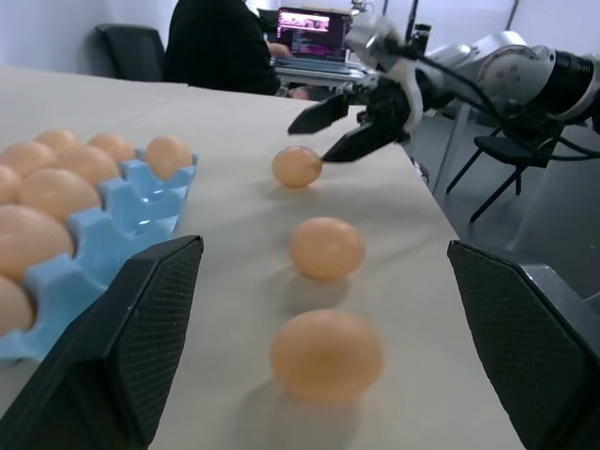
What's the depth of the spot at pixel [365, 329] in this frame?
155 mm

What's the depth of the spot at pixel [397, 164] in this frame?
475 mm

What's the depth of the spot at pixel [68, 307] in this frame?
164 mm

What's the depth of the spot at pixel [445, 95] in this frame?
361 mm

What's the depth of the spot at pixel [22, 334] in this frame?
148 mm

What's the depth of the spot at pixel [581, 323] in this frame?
61 mm

